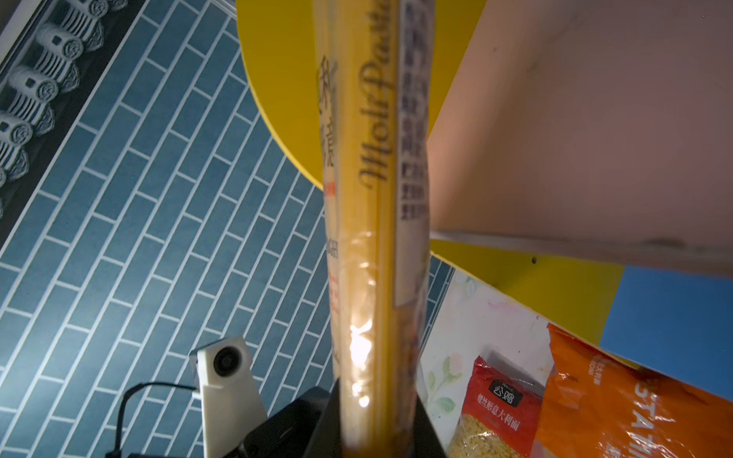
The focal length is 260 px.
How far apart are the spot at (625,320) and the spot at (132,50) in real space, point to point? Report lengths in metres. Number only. 0.809
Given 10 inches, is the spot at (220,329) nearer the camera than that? no
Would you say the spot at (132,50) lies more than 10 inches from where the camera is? yes
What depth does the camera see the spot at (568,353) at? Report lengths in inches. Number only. 13.4
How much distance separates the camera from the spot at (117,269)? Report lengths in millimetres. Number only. 487
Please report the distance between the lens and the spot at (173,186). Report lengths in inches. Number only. 20.2
